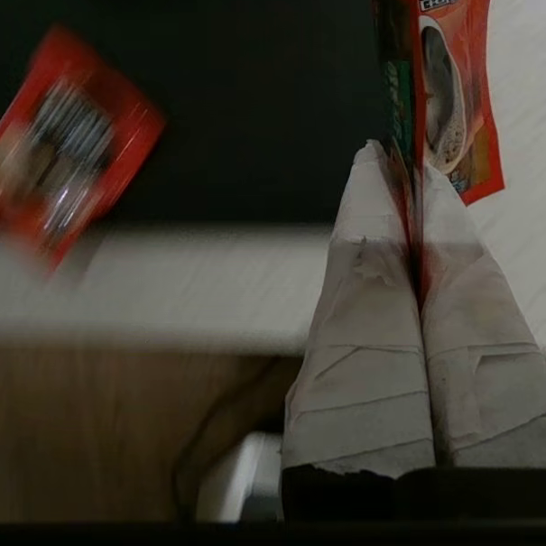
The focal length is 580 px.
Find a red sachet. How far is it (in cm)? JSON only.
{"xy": [49, 174], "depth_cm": 24.2}
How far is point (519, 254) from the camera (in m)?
0.218
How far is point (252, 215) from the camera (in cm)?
23.7
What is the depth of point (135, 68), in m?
0.236
